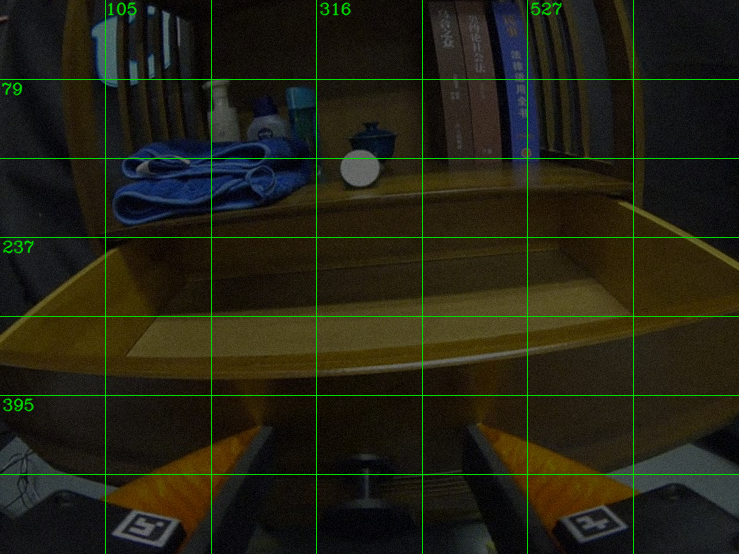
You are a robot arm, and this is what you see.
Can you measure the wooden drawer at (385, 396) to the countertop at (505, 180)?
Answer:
About 28.0 cm
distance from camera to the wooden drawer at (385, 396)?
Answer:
About 12.6 cm
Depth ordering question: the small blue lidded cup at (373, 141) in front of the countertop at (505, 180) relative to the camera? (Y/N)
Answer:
N
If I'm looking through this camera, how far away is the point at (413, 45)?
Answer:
About 53.1 cm
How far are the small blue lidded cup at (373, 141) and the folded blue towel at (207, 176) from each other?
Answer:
About 25.1 cm
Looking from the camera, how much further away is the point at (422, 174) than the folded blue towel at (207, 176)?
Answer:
About 8.5 cm
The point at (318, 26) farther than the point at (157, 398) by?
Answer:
About 38.7 cm
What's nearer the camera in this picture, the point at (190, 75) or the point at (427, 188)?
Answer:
The point at (427, 188)
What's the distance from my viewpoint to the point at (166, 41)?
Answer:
About 44.4 cm
